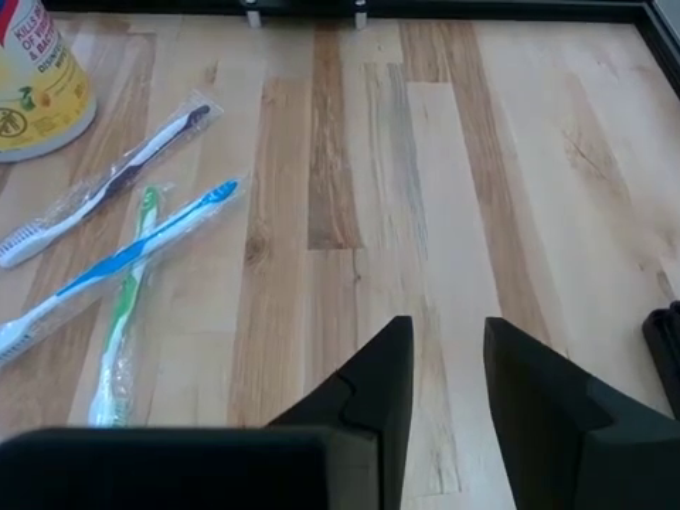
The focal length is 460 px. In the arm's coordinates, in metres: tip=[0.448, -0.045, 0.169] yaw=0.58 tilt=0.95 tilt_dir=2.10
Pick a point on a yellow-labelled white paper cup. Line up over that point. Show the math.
Yellow-labelled white paper cup: pixel (12, 78)
Going straight down, the gripper lands at: (399, 468)
Offset right in the image: about -0.267 m
Offset up in the image: about 0.222 m
Image right, in the arm's axes = (cos(yaw), sin(yaw)) = (cos(0.58), sin(0.58)) = (0.836, 0.548)
Image up, in the arm's axes = (-sin(yaw), cos(yaw)) = (-0.548, 0.836)
Move = offset right * image right + offset up * image up = -0.267 * (0.836, 0.548) + 0.222 * (-0.548, 0.836) = (-0.345, 0.039) m
Goal = tip + move = (0.448, -0.045) + (-0.345, 0.039) = (0.103, -0.006) m
Distance to move = sqrt((-0.345)^2 + 0.039^2) = 0.347 m
Lined up before the move (within 0.02 m)? 0.347 >= 0.02, so no
